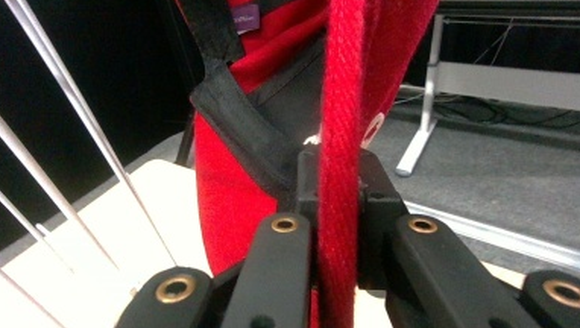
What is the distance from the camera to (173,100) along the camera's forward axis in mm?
1676

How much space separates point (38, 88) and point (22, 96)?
56 mm

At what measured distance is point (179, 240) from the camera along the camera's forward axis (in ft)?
1.790

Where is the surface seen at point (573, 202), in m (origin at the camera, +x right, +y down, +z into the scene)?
(1.096, 0.150, 1.231)

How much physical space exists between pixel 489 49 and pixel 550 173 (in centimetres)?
62.6

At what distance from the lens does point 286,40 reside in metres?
0.148

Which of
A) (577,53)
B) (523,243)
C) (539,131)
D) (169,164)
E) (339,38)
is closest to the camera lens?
(339,38)

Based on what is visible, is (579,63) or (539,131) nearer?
(579,63)

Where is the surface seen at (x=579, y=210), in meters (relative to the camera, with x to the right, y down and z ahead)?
(1.094, 0.176, 1.203)

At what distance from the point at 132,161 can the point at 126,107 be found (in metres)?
0.273

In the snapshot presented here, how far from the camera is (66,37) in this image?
120.4cm

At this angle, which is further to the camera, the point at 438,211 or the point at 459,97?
the point at 459,97

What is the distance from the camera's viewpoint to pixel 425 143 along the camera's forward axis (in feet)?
5.335

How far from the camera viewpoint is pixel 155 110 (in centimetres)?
160.7

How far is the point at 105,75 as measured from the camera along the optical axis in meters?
1.360

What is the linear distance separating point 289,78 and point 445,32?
170.6 centimetres

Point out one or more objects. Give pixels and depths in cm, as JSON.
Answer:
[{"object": "red brim", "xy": [342, 166], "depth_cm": 7.2}]

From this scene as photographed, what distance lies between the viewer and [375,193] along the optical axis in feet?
0.268
